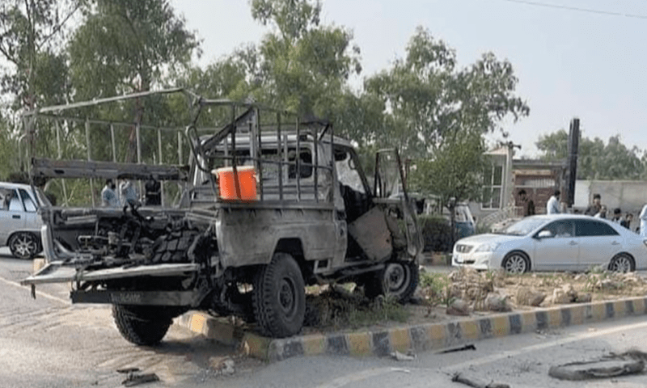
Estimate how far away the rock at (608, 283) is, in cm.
1068.0
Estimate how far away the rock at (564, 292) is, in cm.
930.5
